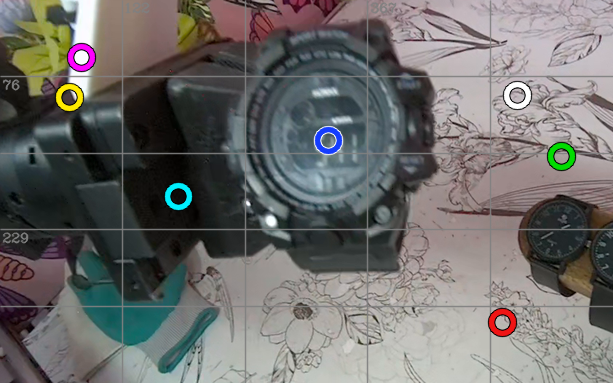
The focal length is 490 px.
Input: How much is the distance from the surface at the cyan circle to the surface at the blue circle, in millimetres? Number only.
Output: 87
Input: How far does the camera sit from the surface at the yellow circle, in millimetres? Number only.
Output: 206
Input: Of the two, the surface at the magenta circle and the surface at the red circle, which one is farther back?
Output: surface at the red circle
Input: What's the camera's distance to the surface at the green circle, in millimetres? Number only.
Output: 427
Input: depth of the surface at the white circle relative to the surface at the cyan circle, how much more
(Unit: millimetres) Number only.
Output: 320
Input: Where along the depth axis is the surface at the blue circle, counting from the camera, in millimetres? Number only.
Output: 117
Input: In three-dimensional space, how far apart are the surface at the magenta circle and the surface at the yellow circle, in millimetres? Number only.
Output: 27
